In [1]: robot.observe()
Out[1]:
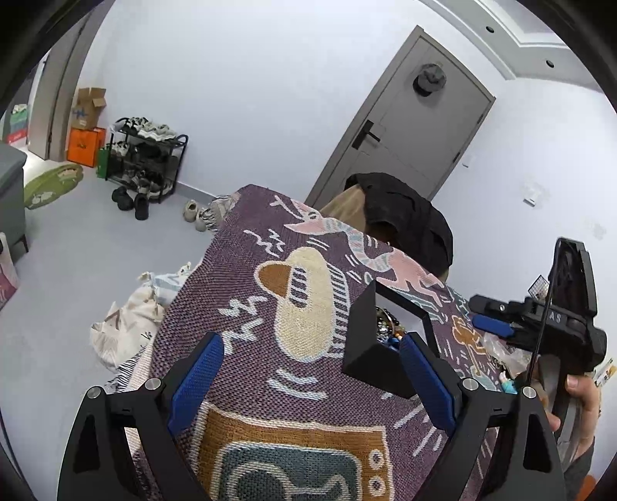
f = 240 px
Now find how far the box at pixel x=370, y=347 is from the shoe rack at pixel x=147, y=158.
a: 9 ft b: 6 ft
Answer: b
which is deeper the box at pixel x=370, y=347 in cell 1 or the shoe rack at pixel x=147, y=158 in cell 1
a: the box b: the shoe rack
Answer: b
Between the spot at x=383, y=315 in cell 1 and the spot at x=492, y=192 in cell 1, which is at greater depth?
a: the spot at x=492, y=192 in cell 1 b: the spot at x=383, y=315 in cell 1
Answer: a
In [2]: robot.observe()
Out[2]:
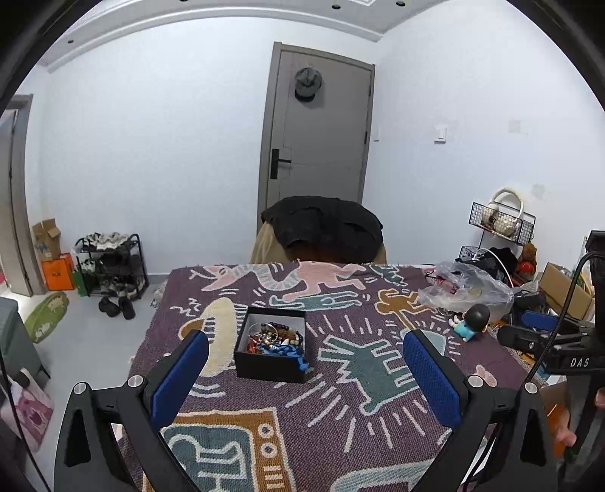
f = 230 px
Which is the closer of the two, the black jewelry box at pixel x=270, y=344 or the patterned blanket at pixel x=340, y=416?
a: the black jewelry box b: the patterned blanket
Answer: b
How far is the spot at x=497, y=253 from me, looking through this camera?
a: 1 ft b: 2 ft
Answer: b
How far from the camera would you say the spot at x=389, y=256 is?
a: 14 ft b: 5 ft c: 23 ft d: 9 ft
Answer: b
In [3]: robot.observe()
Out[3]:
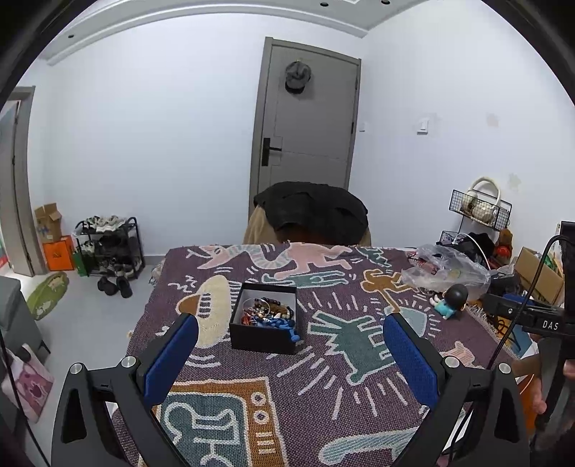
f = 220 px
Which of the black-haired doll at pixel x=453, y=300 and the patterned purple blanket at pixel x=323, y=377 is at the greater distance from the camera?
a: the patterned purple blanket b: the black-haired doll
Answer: b
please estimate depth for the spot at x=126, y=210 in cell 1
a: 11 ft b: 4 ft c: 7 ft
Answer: b
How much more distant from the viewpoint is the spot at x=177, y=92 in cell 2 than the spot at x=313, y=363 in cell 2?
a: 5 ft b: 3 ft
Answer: b
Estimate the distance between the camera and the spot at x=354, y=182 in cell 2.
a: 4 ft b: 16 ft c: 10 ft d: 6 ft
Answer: d
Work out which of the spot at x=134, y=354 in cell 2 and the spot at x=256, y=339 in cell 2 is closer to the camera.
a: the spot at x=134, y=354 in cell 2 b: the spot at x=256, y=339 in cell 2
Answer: b
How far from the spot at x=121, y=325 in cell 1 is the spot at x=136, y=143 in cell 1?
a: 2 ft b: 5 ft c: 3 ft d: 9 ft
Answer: b
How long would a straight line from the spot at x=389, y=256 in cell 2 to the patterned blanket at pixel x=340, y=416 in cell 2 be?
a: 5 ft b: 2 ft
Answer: a
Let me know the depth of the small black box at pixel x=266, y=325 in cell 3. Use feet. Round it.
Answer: 1 ft
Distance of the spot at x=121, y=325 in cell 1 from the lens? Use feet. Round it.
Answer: 1 ft
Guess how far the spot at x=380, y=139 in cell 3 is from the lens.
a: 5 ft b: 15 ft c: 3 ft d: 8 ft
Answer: a
